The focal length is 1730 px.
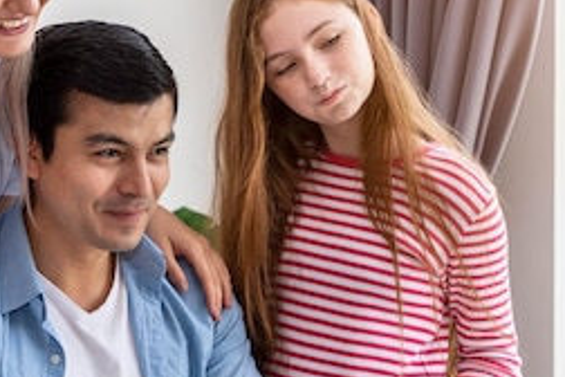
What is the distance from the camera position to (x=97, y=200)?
6.27 feet

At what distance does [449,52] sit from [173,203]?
56 centimetres

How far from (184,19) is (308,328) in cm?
108

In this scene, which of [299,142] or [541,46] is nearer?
[299,142]

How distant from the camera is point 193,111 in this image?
10.3 feet

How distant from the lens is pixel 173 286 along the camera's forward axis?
2.07 metres

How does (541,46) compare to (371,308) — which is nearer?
(371,308)

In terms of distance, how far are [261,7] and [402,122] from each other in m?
0.23

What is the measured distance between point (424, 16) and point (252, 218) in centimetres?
103

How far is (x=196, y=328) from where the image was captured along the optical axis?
2047 mm

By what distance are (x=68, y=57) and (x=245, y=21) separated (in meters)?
0.28

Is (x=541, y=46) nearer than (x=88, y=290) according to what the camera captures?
No

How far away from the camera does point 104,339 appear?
198 cm

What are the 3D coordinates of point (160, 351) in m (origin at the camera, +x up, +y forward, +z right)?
(-0.19, 2.01, -0.14)

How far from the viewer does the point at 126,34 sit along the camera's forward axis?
1974 millimetres

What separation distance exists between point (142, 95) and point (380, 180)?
0.39m

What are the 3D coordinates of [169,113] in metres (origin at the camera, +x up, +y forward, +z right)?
(0.08, 1.95, -0.13)

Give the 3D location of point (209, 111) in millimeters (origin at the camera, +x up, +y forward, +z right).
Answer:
(141, 3173, -133)

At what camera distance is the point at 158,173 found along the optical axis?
195 centimetres

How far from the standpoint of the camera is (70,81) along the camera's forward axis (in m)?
1.94

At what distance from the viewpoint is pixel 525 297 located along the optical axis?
126 inches
